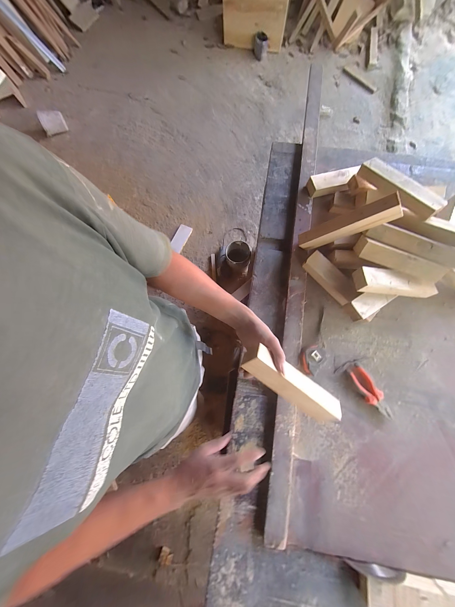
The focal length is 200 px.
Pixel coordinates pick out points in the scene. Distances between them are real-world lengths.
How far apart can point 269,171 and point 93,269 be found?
31.30 inches

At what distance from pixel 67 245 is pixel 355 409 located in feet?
2.39

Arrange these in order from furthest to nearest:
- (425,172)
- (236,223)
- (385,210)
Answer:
(236,223)
(425,172)
(385,210)

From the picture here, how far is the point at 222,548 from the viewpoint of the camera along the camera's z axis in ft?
1.69

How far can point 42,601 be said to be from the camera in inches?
49.39

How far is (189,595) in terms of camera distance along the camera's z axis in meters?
1.17

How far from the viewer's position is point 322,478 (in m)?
0.54

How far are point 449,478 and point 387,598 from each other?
1.031 ft

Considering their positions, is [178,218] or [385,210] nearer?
[385,210]

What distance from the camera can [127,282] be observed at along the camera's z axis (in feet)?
0.78

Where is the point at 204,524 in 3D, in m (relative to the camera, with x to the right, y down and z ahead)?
(-0.144, 1.353, 1.254)

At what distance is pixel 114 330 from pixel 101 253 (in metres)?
0.08

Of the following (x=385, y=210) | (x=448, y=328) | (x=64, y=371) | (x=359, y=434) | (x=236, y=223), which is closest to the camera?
(x=64, y=371)

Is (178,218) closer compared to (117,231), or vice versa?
(117,231)

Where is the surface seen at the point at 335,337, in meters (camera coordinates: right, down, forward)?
(0.331, 0.105, 0.626)

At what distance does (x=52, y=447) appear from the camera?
166 millimetres

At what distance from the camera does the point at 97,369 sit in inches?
7.54

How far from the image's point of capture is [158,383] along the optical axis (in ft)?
1.04

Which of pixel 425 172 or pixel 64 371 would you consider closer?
pixel 64 371

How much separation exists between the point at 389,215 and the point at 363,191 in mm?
203

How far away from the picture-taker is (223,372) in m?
1.47

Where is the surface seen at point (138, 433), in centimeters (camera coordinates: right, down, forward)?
(-11.9, 17.4, 27.4)

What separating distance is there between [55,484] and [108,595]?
1972 millimetres
